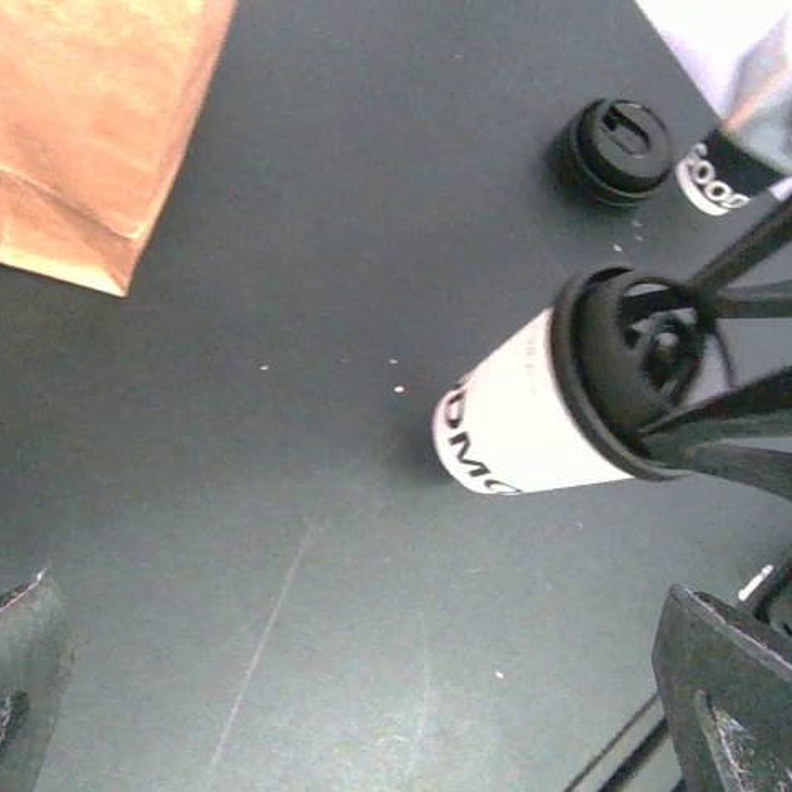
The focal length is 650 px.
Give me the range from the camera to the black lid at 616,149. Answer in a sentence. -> The estimated depth of the black lid at 616,149 from the camera is 47.9 cm.
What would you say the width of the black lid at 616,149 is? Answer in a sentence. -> For the black lid at 616,149, the width is 8.2 cm.
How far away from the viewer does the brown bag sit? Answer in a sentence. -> The brown bag lies at roughly 24.1 cm from the camera.
